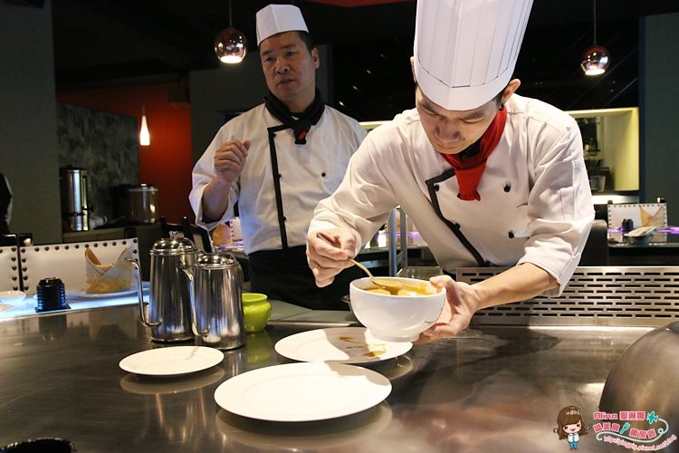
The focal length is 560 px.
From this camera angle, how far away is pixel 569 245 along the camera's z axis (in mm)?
1267

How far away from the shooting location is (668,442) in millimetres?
718

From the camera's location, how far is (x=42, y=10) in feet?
17.1

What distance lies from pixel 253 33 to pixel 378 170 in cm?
578

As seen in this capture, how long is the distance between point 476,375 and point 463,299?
0.15 meters

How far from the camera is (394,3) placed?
611 centimetres

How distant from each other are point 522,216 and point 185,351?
918mm

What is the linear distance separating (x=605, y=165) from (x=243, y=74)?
4637mm

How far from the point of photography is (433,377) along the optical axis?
3.50ft

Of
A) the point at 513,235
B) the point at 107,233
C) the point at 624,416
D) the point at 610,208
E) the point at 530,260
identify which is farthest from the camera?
the point at 107,233

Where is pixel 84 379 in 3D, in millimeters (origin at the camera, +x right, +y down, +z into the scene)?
(-512, 307, 1128)

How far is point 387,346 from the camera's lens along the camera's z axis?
1.21 m

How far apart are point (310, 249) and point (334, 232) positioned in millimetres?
69

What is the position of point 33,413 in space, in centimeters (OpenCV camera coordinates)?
(-52, 32, 95)

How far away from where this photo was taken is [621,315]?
1332 mm

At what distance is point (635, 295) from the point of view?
4.33 feet

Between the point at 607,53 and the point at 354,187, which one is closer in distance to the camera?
the point at 354,187

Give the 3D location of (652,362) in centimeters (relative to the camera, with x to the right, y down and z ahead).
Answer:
(43, 19, 78)

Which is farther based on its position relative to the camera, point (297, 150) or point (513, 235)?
point (297, 150)

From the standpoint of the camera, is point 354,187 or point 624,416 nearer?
point 624,416

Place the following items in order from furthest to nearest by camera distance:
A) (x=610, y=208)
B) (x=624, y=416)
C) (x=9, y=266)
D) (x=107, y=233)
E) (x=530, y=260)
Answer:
(x=107, y=233), (x=610, y=208), (x=9, y=266), (x=530, y=260), (x=624, y=416)

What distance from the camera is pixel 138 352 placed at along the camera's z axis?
1.27 meters

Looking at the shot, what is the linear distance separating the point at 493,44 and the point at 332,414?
79cm
